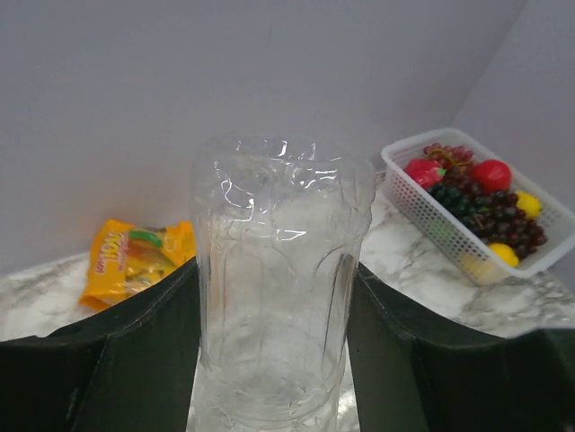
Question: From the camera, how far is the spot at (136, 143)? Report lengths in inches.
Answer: 18.4 inches

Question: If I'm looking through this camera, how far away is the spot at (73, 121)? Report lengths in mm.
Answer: 405 millimeters

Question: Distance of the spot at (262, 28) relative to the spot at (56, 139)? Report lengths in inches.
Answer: 11.1 inches

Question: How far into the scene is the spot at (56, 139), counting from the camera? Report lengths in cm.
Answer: 40.9 centimeters

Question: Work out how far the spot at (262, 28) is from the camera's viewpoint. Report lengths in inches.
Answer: 17.1 inches

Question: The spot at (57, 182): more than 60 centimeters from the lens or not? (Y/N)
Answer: N

